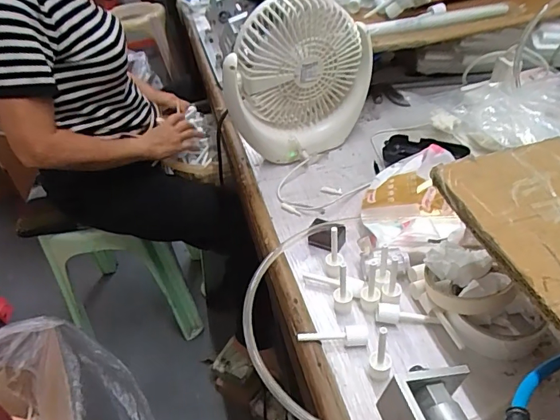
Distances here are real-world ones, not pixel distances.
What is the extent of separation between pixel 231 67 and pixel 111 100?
0.423 meters

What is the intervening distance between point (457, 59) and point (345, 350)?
1.964 ft

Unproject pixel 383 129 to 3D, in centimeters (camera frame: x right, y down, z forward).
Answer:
(16.2, -12.4, 71.0)

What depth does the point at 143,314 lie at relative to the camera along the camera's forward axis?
144.9cm

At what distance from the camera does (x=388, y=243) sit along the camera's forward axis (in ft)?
1.597

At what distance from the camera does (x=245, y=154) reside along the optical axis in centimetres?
68.6

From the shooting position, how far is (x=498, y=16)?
0.717 m

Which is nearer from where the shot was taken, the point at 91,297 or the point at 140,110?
the point at 140,110

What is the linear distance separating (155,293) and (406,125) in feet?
3.364

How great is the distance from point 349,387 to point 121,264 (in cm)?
123.3

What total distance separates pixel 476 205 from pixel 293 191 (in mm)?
296

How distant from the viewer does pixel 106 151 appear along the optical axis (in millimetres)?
818

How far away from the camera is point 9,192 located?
5.427ft

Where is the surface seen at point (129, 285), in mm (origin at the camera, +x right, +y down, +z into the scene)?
(-483, 244, 1481)

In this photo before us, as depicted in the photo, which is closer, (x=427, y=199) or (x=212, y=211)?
(x=427, y=199)

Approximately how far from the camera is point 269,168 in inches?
26.10

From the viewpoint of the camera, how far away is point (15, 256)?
1.575 m

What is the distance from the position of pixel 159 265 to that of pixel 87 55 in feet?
1.701

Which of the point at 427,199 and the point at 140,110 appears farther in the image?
the point at 140,110

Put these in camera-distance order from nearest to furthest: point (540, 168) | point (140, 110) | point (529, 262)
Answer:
point (529, 262)
point (540, 168)
point (140, 110)

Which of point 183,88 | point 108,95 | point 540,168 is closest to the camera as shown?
point 540,168

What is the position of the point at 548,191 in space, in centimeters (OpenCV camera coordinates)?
(21.1, -1.4, 35.4)

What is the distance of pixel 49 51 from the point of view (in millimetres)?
759
